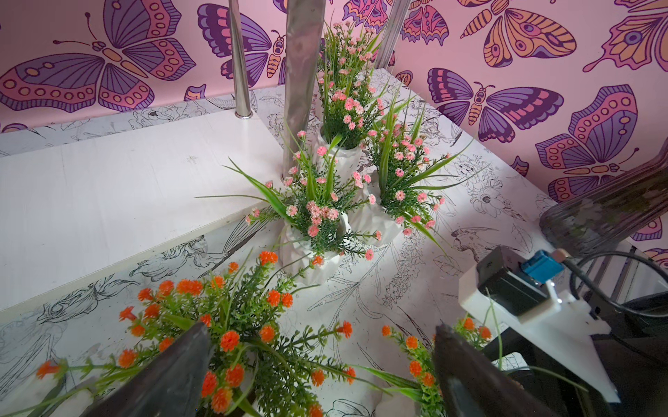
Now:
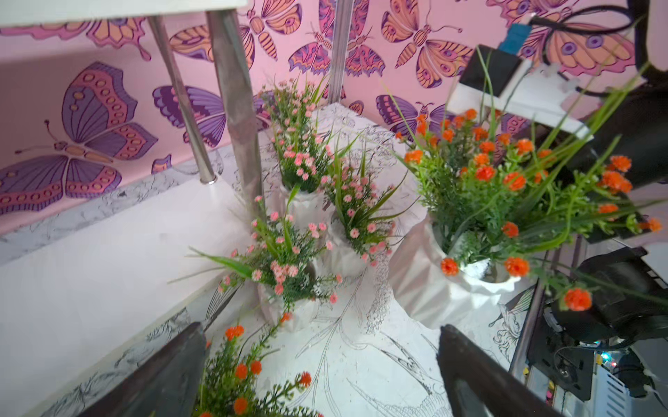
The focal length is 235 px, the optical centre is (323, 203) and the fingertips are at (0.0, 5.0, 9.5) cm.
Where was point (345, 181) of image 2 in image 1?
[396, 139]
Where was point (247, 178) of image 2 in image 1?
[292, 109]
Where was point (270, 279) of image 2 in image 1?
[303, 221]
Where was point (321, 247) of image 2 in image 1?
[363, 199]
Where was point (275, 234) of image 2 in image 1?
[315, 174]
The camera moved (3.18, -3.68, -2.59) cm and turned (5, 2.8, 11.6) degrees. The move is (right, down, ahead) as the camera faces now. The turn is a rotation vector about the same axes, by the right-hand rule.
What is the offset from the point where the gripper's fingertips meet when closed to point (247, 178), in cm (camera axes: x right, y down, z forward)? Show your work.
Same point in image 1: (292, 109)
Lens distortion: small, but non-square pixels can throw off triangulation
Depth ≈ 29.3 cm
Right of the camera = (x − centre x) × depth ÷ focal length = (247 − 323) × 29.3 ÷ 235 = -9.5 cm
Down from the camera = (y − centre y) × depth ÷ focal length = (178 − 203) × 29.3 ÷ 235 = -3.1 cm
Offset = (right, down, depth) − fingertips = (-9.5, -3.1, 29.3) − (0.0, 5.0, 9.5) = (-9.5, -8.1, 19.8) cm
Would closing now pinch that exact spot? no
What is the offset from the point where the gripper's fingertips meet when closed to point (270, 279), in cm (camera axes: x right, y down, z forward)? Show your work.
Same point in image 1: (303, 221)
Lens distortion: small, but non-square pixels can throw off triangulation
Depth ≈ 25.9 cm
Right of the camera ≈ -5.8 cm
Down from the camera ≈ 7.9 cm
Offset = (right, down, depth) − fingertips = (-5.8, 7.9, 25.9) − (0.0, 5.0, 9.5) = (-5.8, 2.9, 16.4) cm
Would closing now pinch that exact spot? no
